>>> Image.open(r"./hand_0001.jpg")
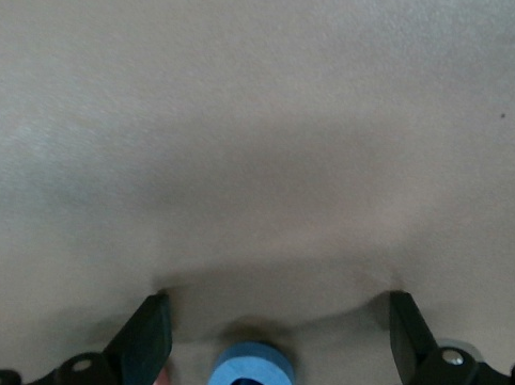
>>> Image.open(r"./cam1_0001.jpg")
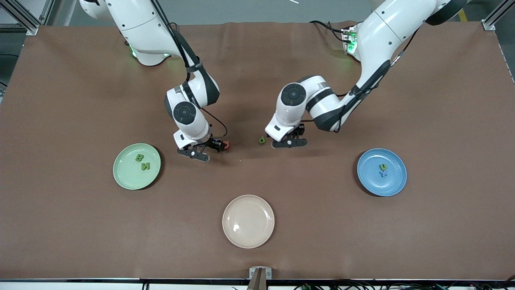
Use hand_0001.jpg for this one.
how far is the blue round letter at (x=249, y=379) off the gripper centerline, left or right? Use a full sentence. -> To be in line with the blue round letter at (x=249, y=379), the fingertips should slide 0.4 inches to the left.
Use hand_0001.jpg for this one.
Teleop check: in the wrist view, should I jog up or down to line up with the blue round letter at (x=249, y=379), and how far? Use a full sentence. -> For the arm to point straight at the blue round letter at (x=249, y=379), its up/down shift in the gripper's own frame is 0.8 inches down.
